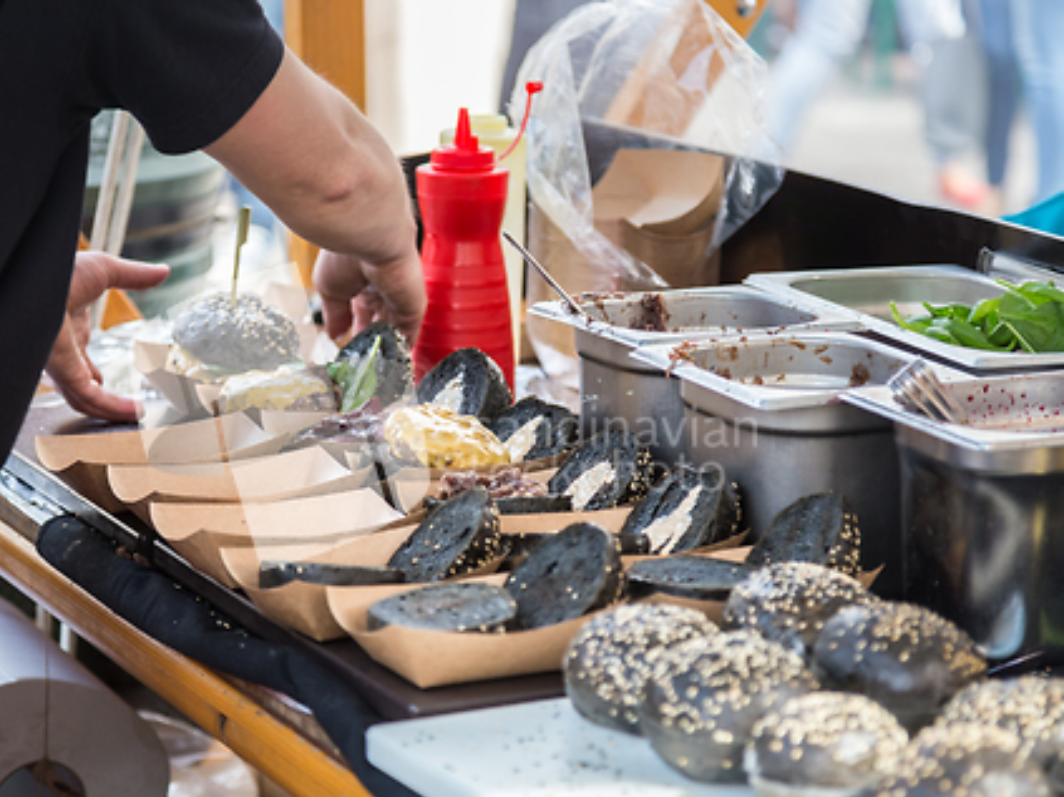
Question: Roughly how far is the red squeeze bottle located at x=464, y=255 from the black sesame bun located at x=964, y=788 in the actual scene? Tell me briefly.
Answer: Roughly 72.3 centimetres.

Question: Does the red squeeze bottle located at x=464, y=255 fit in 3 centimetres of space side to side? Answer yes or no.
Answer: No

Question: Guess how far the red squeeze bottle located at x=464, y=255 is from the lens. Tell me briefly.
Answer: 150.2 centimetres or so.

